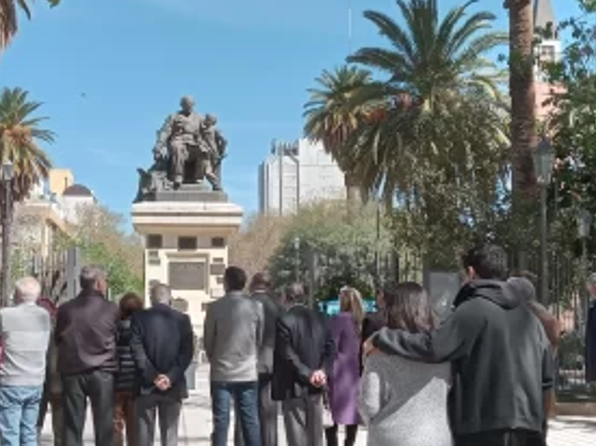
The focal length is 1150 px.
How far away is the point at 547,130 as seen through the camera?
26.8 metres

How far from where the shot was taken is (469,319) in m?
5.37

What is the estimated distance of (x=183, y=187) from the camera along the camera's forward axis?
23174 millimetres

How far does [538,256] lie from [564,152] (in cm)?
400

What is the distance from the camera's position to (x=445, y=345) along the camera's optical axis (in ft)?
17.1

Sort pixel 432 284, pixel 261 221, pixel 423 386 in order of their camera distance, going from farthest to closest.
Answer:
pixel 261 221
pixel 432 284
pixel 423 386

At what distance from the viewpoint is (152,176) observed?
2325cm

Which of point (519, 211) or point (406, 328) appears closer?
point (406, 328)

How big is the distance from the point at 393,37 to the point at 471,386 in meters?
26.7

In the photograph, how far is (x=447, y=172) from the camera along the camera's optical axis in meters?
29.3

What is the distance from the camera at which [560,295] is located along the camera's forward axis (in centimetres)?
1949

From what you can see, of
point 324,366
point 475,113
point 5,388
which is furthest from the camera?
point 475,113

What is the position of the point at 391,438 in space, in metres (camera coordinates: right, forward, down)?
(0.42, 5.15, 0.97)

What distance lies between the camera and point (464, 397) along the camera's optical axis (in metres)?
5.40

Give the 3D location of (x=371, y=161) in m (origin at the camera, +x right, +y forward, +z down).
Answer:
(2.12, 33.13, -1.77)

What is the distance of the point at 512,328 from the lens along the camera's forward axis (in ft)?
18.0

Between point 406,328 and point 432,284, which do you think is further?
point 432,284

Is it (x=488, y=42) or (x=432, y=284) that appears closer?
(x=432, y=284)

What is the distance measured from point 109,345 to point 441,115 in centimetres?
2267

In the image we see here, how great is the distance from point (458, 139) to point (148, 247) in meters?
10.7

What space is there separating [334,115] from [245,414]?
3126 cm

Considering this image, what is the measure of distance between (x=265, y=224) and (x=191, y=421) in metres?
52.4

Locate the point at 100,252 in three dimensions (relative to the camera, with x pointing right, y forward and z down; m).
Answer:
(-9.90, 57.78, 1.47)
